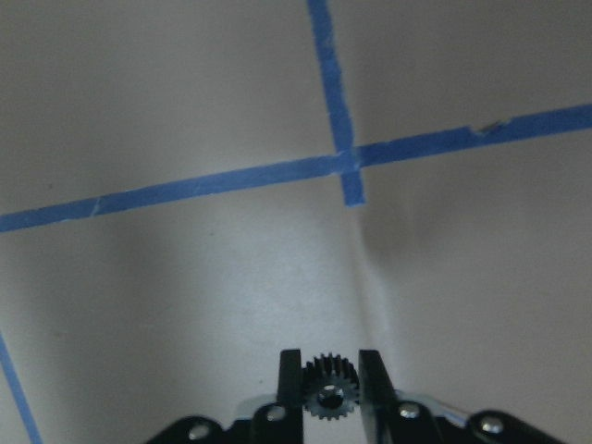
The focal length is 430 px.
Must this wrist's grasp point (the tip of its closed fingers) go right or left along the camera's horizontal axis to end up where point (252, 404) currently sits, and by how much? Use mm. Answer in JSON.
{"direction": "left", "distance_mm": 37}

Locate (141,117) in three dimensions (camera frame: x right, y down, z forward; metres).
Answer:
(-0.078, -0.053, 0.216)

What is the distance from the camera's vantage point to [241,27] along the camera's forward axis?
7.70 inches

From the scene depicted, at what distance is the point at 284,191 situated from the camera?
0.690 ft

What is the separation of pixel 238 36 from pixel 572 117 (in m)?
0.148

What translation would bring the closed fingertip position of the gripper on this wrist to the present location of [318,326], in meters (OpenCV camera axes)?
(-0.001, -0.003, 0.064)

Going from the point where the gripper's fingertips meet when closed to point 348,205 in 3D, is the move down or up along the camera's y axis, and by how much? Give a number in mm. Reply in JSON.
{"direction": "up", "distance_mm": 65}

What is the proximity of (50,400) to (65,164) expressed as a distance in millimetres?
157

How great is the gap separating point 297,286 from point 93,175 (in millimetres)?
124

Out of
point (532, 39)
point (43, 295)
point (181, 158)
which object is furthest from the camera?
point (43, 295)

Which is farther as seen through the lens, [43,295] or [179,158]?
[43,295]

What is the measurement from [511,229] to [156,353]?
201mm

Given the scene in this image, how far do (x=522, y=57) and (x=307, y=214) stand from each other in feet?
0.372

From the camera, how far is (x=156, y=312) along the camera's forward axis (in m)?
0.243

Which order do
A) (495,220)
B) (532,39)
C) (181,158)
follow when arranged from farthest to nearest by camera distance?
(181,158)
(495,220)
(532,39)

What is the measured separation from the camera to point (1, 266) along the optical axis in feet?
0.850

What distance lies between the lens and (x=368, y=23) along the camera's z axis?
184 mm

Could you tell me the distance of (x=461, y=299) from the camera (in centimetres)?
20.5

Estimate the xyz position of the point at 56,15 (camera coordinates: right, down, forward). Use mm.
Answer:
(-120, -103, 213)

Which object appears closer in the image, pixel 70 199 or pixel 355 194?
pixel 355 194

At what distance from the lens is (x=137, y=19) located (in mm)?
205

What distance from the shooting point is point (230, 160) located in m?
0.212

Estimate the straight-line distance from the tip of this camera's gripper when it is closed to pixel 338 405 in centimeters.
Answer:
1.3

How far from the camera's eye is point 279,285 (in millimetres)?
223

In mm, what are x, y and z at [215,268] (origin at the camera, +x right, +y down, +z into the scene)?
(-44, 25, 228)

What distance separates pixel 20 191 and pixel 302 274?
16.7 centimetres

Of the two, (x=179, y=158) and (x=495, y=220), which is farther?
(x=179, y=158)
